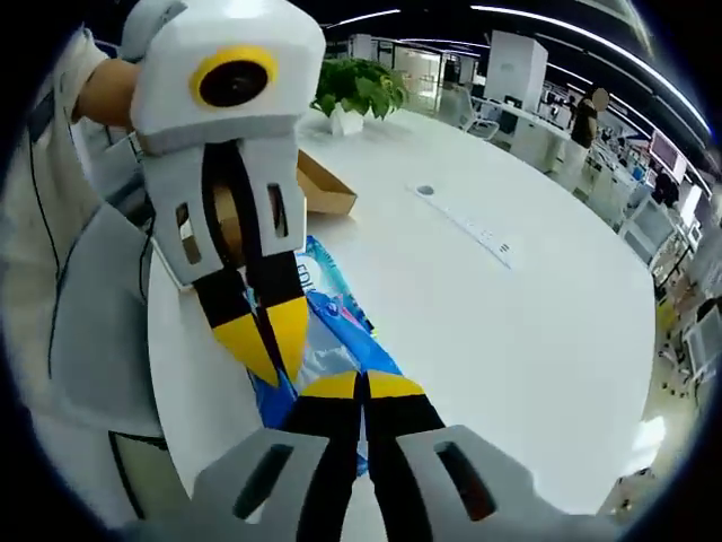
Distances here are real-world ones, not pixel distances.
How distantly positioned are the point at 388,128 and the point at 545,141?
94.59 inches

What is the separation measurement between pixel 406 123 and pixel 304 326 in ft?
3.331

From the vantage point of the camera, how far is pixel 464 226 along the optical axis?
40.8 cm

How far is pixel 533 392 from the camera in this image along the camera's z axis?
0.687 feet

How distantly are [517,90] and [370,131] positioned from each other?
4.777 m

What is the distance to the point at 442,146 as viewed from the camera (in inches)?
27.22

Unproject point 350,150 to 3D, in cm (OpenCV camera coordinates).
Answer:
(-3.5, -33.7, 63.3)

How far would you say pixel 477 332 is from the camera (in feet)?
0.891

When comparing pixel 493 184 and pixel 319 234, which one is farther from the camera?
pixel 493 184

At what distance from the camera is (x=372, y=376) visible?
4.00 inches

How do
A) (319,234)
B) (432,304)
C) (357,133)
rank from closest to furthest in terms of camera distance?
(432,304) → (319,234) → (357,133)

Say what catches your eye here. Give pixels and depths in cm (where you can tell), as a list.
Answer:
- blue soft pack [327,339]: 13.6 cm
- grey strip [468,232]: 40.0 cm
- desk [508,326]: 27.4 cm
- cardboard shoe box [322,191]
- potted plant [359,90]: 54.4 cm

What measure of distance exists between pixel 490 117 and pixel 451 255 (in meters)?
4.190

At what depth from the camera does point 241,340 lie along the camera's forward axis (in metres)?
0.091

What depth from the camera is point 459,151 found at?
67.2 centimetres

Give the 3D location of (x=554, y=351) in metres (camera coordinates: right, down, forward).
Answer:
(0.275, 0.122, 0.241)

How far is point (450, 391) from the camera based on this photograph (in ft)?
0.738
